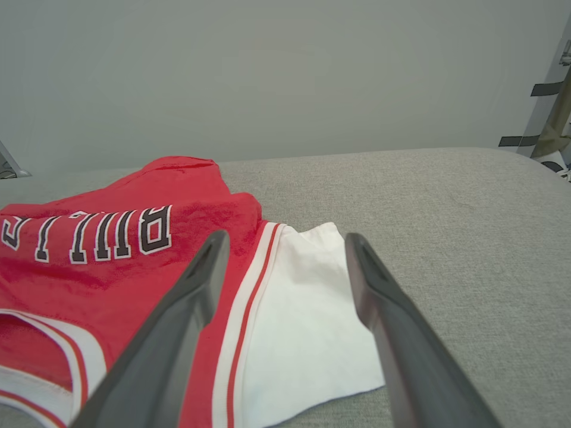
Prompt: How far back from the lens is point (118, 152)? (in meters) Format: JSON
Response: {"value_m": 0.663}

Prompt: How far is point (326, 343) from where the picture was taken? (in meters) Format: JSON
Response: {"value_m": 0.184}

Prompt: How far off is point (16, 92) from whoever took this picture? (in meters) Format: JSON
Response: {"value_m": 0.595}

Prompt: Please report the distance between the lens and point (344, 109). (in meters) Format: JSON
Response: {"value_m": 0.536}

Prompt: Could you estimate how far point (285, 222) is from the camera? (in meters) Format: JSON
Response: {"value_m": 0.283}

